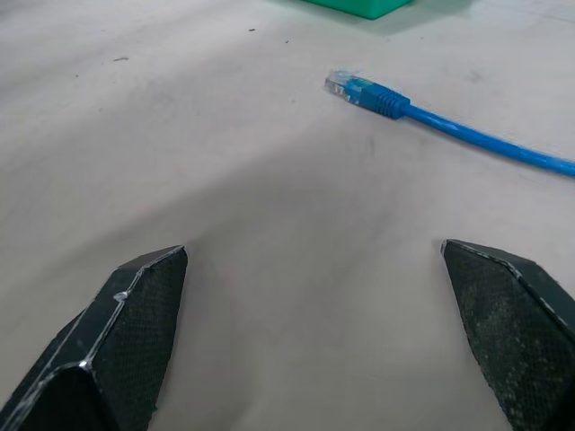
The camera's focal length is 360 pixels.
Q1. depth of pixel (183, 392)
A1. Close to 0.083 meters.

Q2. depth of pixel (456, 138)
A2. Close to 0.139 meters.

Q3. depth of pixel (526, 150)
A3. Close to 0.127 meters.

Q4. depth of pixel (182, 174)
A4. Close to 0.133 meters.

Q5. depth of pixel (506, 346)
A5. Close to 0.071 meters.

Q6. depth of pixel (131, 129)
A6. Close to 0.157 meters.

